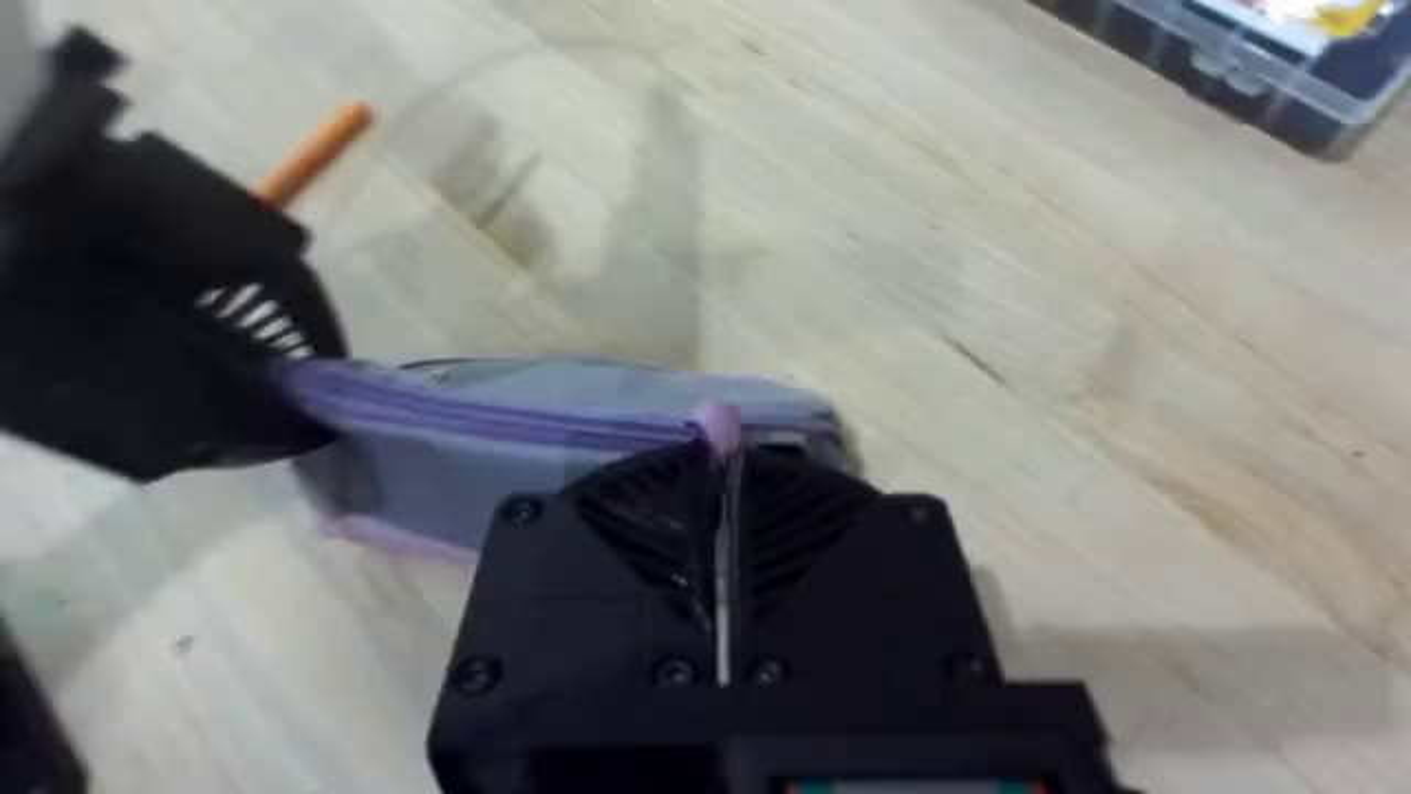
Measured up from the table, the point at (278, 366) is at 10.2 centimetres.
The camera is 30.8 centimetres above the table.
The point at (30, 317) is 17.4 centimetres above the table.
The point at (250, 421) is 10.9 centimetres above the table.
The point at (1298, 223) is 0.0 centimetres above the table.
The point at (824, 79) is 0.0 centimetres above the table.
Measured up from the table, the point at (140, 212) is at 15.2 centimetres.
